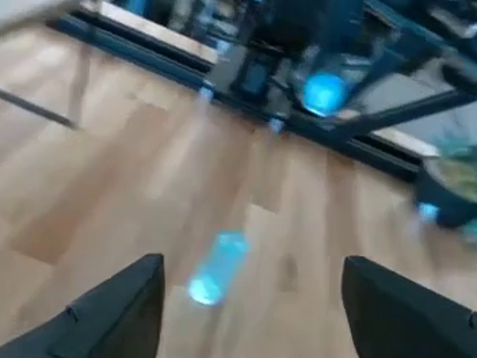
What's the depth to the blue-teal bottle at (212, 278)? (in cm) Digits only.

33.1

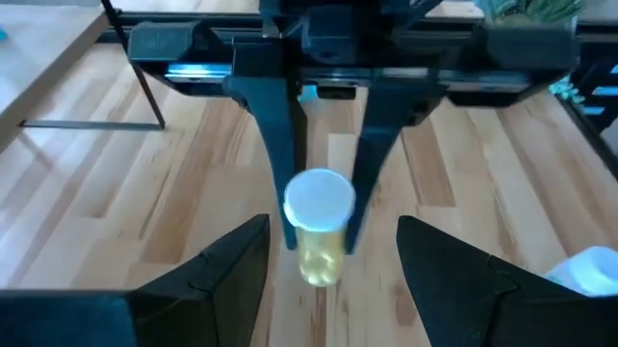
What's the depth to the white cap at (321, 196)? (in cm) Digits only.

11.4

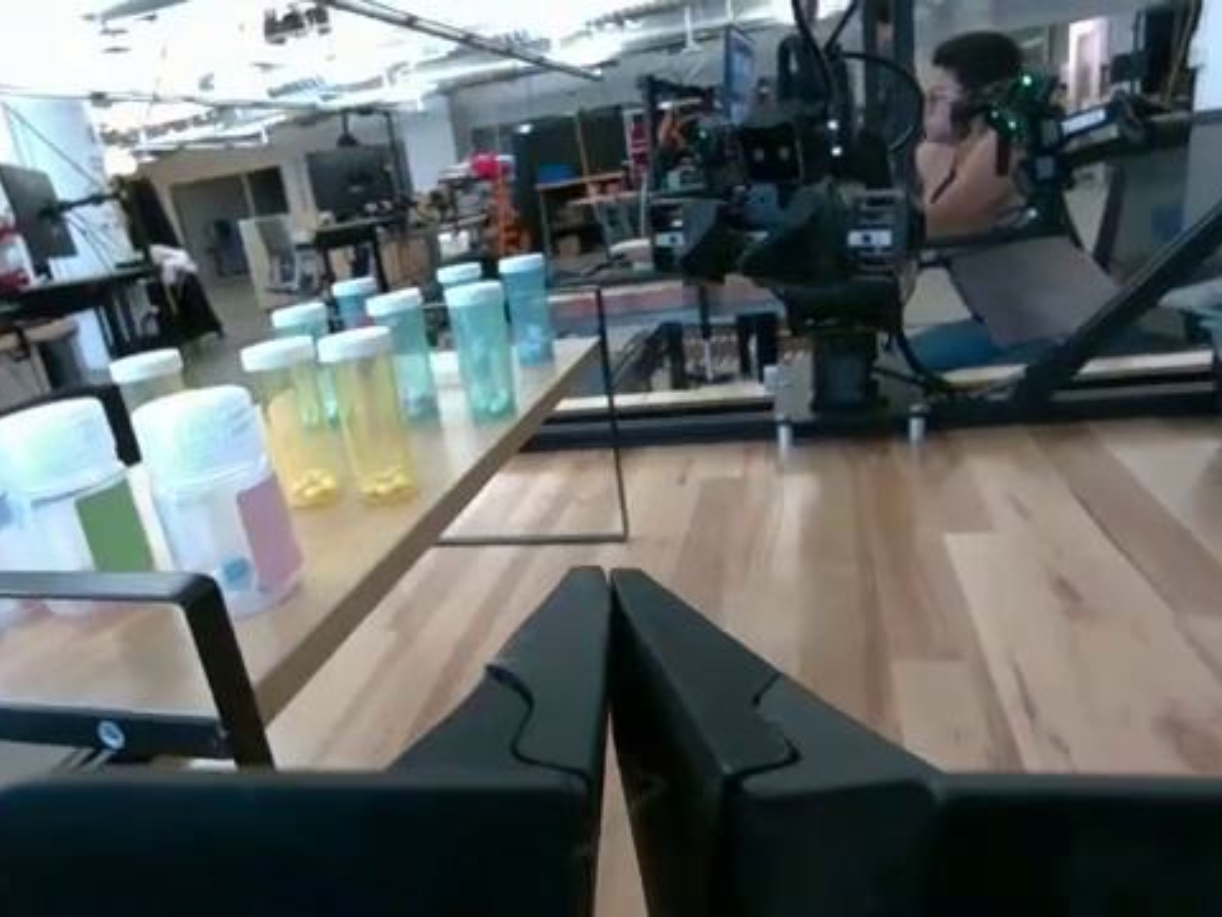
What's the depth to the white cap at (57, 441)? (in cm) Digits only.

24.4

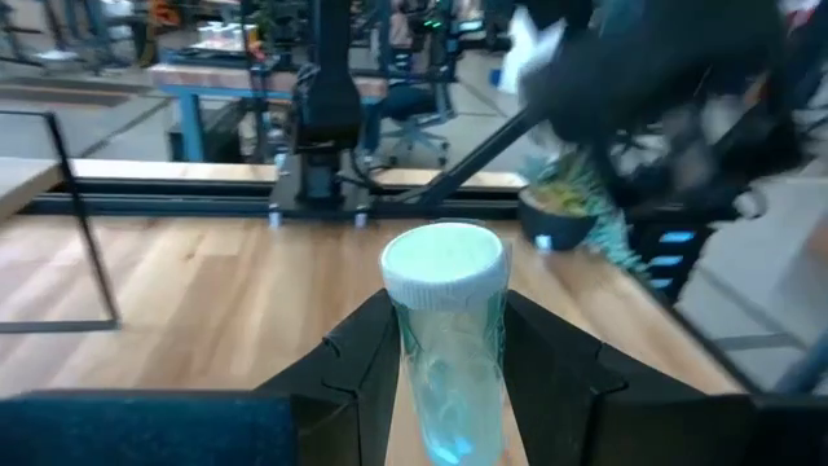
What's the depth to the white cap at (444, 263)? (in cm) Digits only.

9.3

